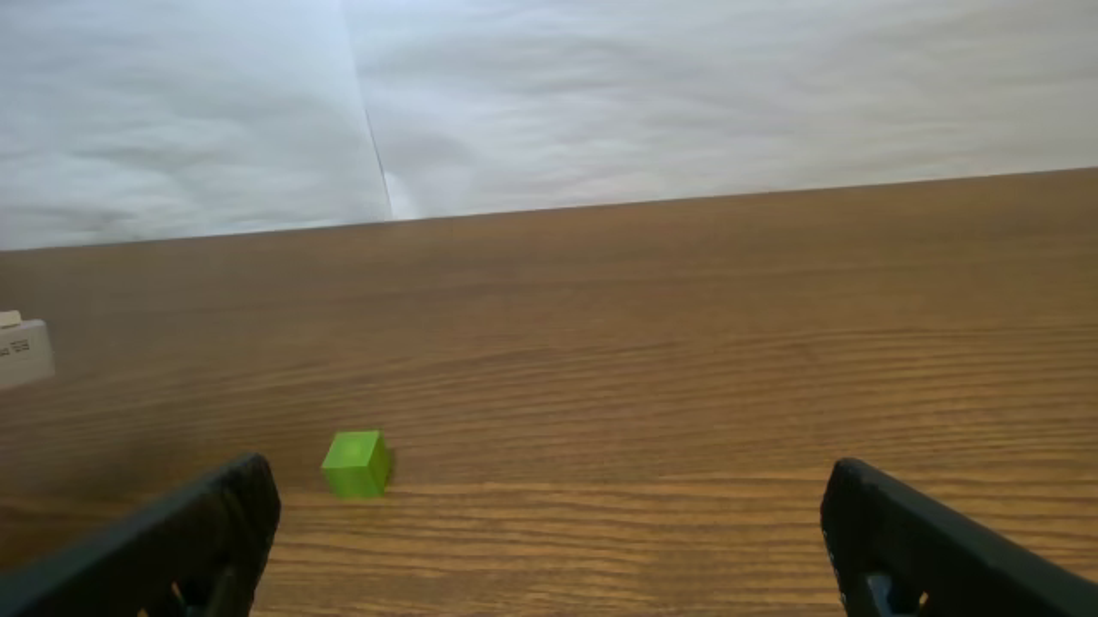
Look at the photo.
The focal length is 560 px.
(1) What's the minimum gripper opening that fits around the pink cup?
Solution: Pink cup not found.
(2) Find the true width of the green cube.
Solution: 3.6 centimetres.
